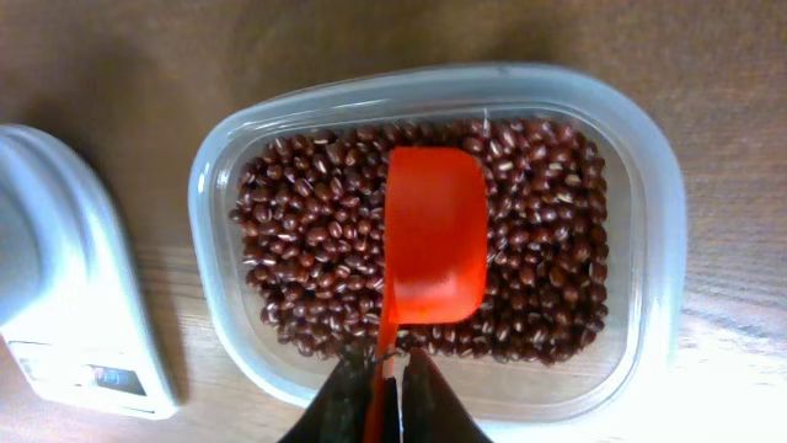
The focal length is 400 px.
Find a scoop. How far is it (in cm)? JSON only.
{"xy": [435, 197], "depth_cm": 12.1}
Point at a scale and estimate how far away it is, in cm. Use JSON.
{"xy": [75, 321], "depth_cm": 28.6}
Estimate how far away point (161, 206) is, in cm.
26.2
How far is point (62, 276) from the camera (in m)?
0.257
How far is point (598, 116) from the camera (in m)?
0.101
